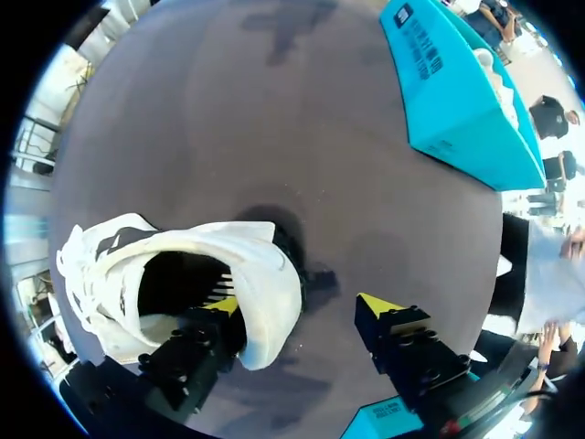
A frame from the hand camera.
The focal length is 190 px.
1. Please tell me the depth of the surface at <332, 343> as seen from the camera. Report lengths in millimetres. Number only.
190
2. Find the distance between the surface at <463, 277> and the camera. Report lengths in millimetres. Number only.
230
3. distance the surface at <415, 209> and the surface at <232, 248>
Report lengths in millimetres. Number only.
208
4. What depth does the camera see the surface at <230, 141> at, in millimetres? Number only.
168
5. Estimate the true distance between the surface at <349, 87> and the surface at <230, 141>. Report lengths in millimetres. Number only.
158
